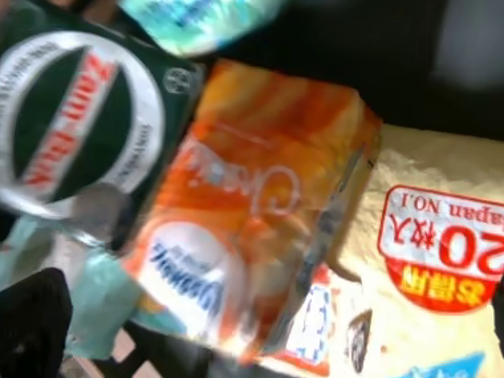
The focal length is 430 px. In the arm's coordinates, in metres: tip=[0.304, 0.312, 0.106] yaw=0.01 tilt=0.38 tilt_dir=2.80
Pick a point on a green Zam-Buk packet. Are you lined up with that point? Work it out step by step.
Green Zam-Buk packet: pixel (72, 125)
Spot straight below the gripper: (297, 251)
Error right in the image: about -0.075 m
Error up in the image: about 0.024 m
Image right, in the arm's axes = (cos(yaw), sin(yaw)) = (cos(0.01), sin(0.01)) = (1.000, 0.010)
Image up, in the arm's axes = (-sin(yaw), cos(yaw)) = (-0.010, 1.000)
Move = error right * image right + error up * image up = -0.075 * (1.000, 0.010) + 0.024 * (-0.010, 1.000) = (-0.075, 0.023) m
Goal = tip + move = (0.304, 0.312) + (-0.075, 0.023) = (0.229, 0.335) m
Length of the move = sqrt((-0.075)^2 + 0.023^2) = 0.078 m
Lined up (within 0.02 m)? 0.078 >= 0.02, so no
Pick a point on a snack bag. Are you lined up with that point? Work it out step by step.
Snack bag: pixel (255, 195)
Spot straight below the gripper: (297, 251)
Error right in the image: about -0.014 m
Error up in the image: about 0.011 m
Image right, in the arm's axes = (cos(yaw), sin(yaw)) = (cos(0.01), sin(0.01)) = (1.000, 0.010)
Image up, in the arm's axes = (-sin(yaw), cos(yaw)) = (-0.010, 1.000)
Move = error right * image right + error up * image up = -0.014 * (1.000, 0.010) + 0.011 * (-0.010, 1.000) = (-0.014, 0.011) m
Goal = tip + move = (0.304, 0.312) + (-0.014, 0.011) = (0.290, 0.323) m
Length of the move = sqrt((-0.014)^2 + 0.011^2) = 0.018 m
Lined up (within 0.02 m)? 0.018 < 0.02, so yes
